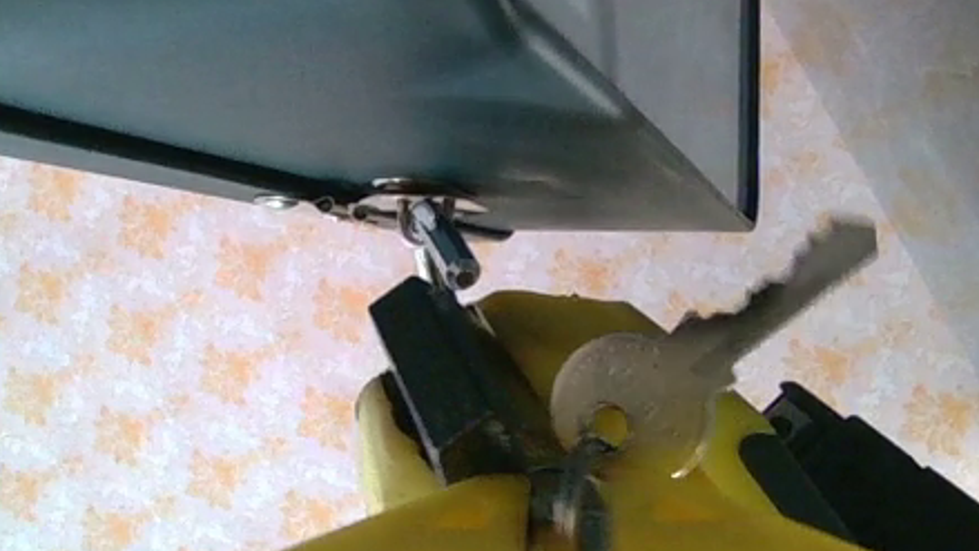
Q1. If you cut out the padlock @ <433, 366> and the silvery key @ <645, 384> and pasted them in a row keeping their left-to-right order, which would be leftmost, the padlock @ <433, 366> or the silvery key @ <645, 384>?
A1. the padlock

Q2. From the camera's view, which way should the padlock @ <433, 366> not be slid if it is meant to get closer to the silvery key @ <645, 384> sideways: right or left?
A2. left

